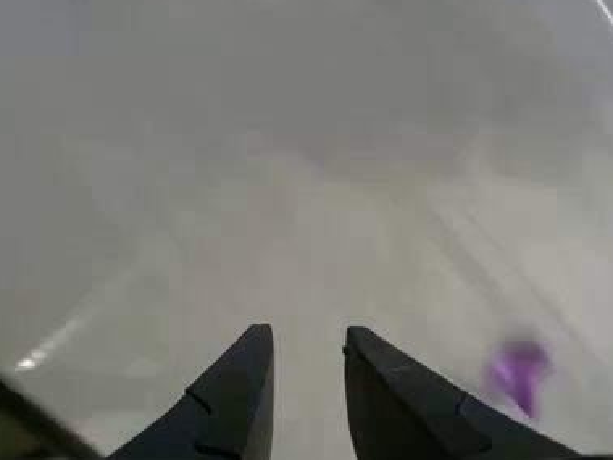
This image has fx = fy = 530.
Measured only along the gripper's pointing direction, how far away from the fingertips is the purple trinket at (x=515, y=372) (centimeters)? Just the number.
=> 5.6
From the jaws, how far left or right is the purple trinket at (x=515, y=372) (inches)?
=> right: 2.8
